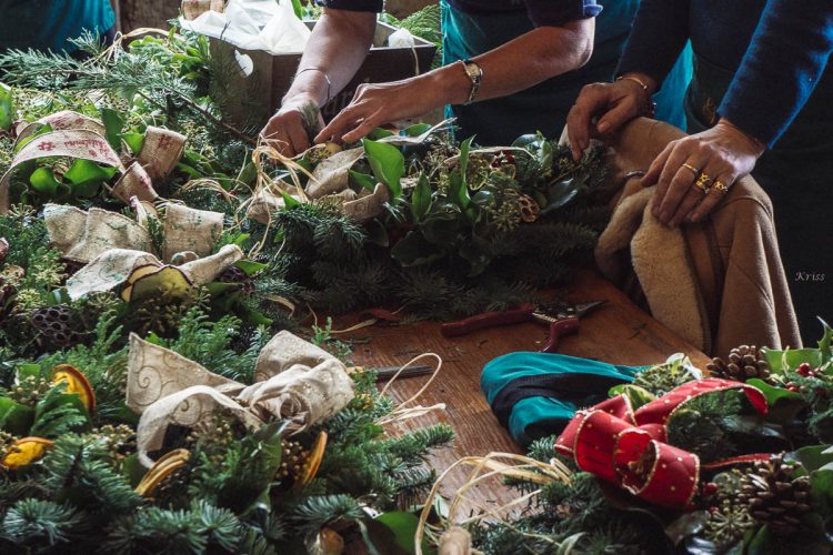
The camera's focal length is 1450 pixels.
The width across the pruning shears works out to 0.06 meters.
The breadth of the pine cone at (776, 494) is about 0.06 meters.
Relative to the camera, the pruning shears sits at a depth of 1.78 meters.
The pine cone at (776, 494) and the pruning shears at (527, 313) sit about 0.62 meters from each other.
